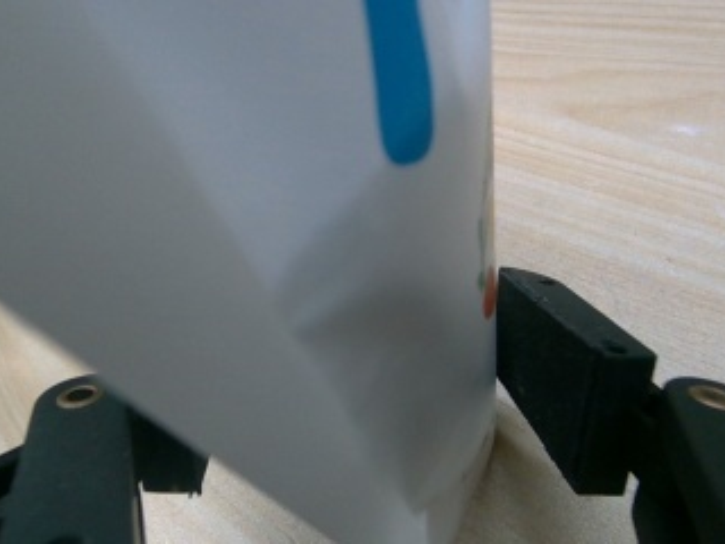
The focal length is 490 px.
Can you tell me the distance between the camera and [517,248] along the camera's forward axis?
0.143 m

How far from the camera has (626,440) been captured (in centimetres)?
7.3

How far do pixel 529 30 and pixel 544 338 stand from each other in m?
0.172

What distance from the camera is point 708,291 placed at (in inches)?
4.80

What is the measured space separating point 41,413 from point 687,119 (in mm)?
181

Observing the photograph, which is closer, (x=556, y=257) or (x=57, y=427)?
(x=57, y=427)

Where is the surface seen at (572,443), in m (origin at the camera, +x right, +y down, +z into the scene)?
(0.031, 0.025, 0.075)

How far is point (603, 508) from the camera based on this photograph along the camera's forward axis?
0.098 metres

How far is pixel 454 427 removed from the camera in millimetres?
81

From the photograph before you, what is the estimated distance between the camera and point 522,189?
156 mm

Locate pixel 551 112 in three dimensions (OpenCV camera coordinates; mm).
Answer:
(64, -55, 173)

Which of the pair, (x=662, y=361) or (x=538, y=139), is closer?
(x=662, y=361)

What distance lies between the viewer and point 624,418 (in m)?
0.072

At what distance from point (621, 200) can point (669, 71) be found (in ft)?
0.202

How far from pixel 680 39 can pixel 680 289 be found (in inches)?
4.20

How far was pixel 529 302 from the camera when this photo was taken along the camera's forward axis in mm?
85

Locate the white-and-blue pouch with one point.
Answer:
(218,227)
